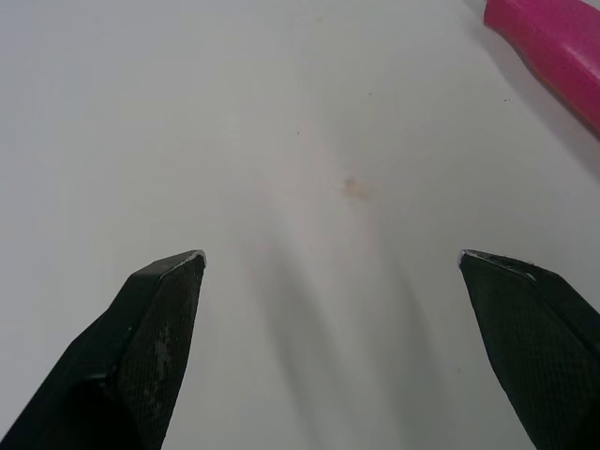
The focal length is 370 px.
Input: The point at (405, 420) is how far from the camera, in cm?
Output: Roughly 12.7 cm
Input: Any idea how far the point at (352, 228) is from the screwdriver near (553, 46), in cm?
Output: Roughly 9.5 cm
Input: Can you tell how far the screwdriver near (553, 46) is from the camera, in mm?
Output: Roughly 127 mm
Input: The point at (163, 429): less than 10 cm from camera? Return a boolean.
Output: True
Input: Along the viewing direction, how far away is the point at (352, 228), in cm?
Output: Roughly 14.7 cm
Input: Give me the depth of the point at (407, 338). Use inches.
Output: Roughly 5.3 in
